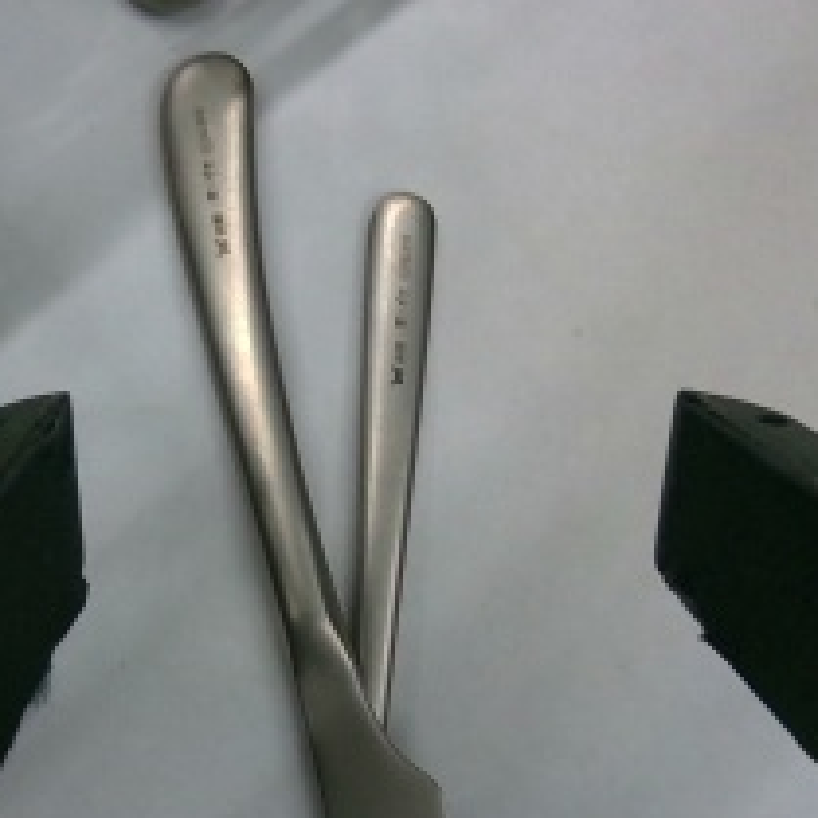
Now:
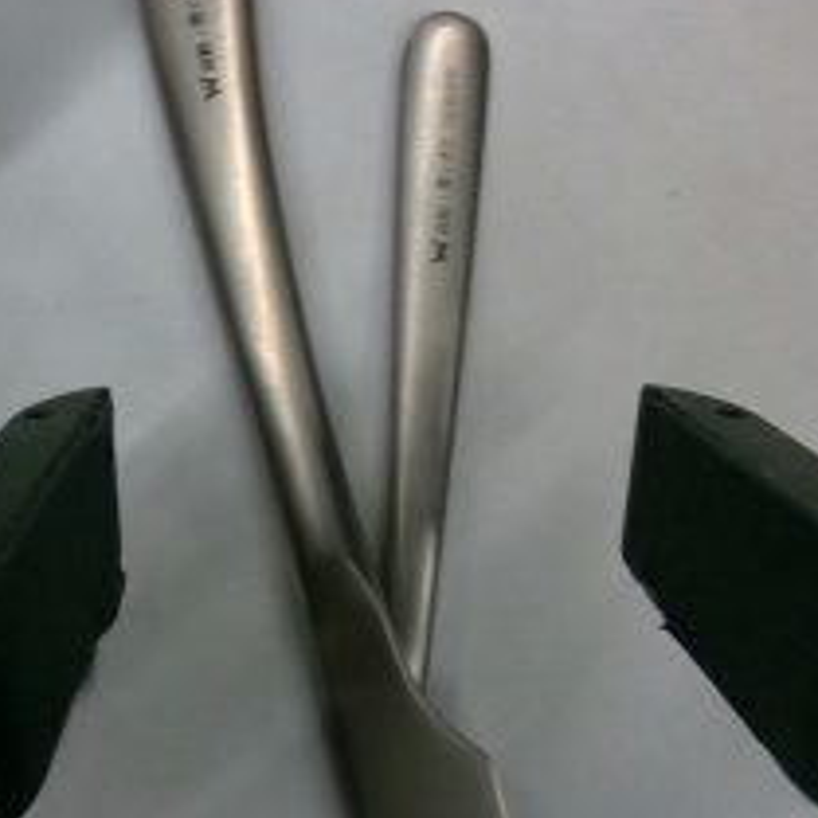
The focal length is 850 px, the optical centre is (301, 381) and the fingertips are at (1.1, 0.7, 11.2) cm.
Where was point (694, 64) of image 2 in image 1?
[591, 235]
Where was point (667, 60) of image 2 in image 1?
[570, 231]
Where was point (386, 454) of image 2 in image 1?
[355, 537]
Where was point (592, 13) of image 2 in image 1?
[513, 195]
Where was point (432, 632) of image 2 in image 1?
[392, 680]
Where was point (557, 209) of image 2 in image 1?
[488, 343]
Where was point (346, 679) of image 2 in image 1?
[320, 719]
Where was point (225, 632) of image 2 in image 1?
[210, 672]
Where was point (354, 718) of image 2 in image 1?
[327, 753]
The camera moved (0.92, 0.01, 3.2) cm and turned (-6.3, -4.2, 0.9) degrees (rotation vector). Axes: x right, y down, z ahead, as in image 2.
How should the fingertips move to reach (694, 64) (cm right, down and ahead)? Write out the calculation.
In image 1: (591, 235)
Lens distortion: small
Corrected for the turn = (591, 235) rotated by (6.3, 4.2, -0.9) degrees = (668, 125)
Parallax in y = 125 − 64 = 61 px
Pixels from centre = 125 − 381 = -256 px
Depth = (focal length × move down − pixels from centre × move ahead) / parallax = (850 × 0.01 − (-256) × 3.2) / 61 = (8.5 − (-819.2)) / 61 = 827.7 / 61 = 13.6 cm
Right of the camera = (x − centre x) × depth / focal length = (694 − 301) × 13.6 / 850 = 6.3 cm
Down from the camera = (y − centre y) × depth / focal length = (64 − 381) × 13.6 / 850 = -5.1 cm
Offset = (right, down, depth) − fingertips = (6.3, -5.1, 13.6) − (1.1, 0.7, 11.2) = (5.2, -5.8, 2.4) cm
Between the fingers? no
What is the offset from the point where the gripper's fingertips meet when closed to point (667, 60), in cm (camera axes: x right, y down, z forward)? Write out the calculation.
In image 1: (570, 231)
Lens distortion: small
Corrected for the turn = (570, 231) rotated by (6.3, 4.2, -0.9) degrees = (645, 122)
Parallax in y = 122 − 60 = 62 px
Pixels from centre = 122 − 381 = -259 px
Depth = (focal length × move down − pixels from centre × move ahead) / parallax = (850 × 0.01 − (-259) × 3.2) / 62 = (8.5 − (-828.8)) / 62 = 837.3 / 62 = 13.5 cm
Right of the camera = (x − centre x) × depth / focal length = (667 − 301) × 13.5 / 850 = 5.8 cm
Down from the camera = (y − centre y) × depth / focal length = (60 − 381) × 13.5 / 850 = -5.1 cm
Offset = (right, down, depth) − fingertips = (5.8, -5.1, 13.5) − (1.1, 0.7, 11.2) = (4.7, -5.8, 2.3) cm
Between the fingers? no
